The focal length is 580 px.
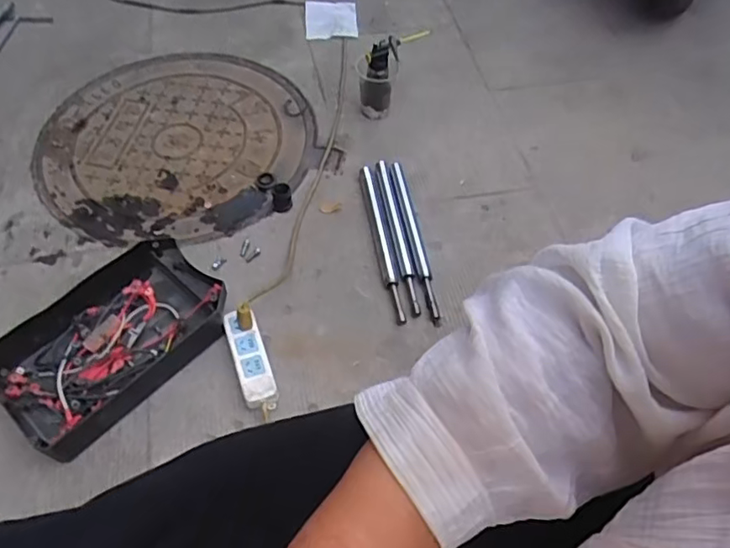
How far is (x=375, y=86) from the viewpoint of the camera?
4.167ft

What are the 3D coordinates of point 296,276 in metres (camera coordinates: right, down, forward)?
(-0.127, 0.005, 1.075)

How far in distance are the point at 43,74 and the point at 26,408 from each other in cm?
93.9

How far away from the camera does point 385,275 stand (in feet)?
3.589

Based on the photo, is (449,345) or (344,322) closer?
(449,345)

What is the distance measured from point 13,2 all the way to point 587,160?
1.576 m

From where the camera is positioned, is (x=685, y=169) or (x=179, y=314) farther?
(x=685, y=169)

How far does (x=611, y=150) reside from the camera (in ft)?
4.354

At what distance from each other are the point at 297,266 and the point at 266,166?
30.2 cm

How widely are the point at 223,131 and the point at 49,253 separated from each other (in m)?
0.453

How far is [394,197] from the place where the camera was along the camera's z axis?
1.197 m

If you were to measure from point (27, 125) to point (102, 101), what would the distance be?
0.571ft

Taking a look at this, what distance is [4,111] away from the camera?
137.9 cm

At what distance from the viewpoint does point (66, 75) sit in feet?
4.850

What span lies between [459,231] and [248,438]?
0.835 metres

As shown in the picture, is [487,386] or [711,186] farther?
[711,186]

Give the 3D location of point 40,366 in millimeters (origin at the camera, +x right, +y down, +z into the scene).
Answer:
(-541, 155, 971)

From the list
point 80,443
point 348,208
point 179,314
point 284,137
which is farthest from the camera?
point 284,137

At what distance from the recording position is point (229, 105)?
4.508ft

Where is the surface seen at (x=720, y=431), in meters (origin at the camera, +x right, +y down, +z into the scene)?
(0.165, 0.073, 0.270)

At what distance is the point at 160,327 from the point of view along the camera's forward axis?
102.4cm

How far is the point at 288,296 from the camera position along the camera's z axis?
105.6 cm

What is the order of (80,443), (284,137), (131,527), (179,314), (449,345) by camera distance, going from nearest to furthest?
(449,345)
(131,527)
(80,443)
(179,314)
(284,137)
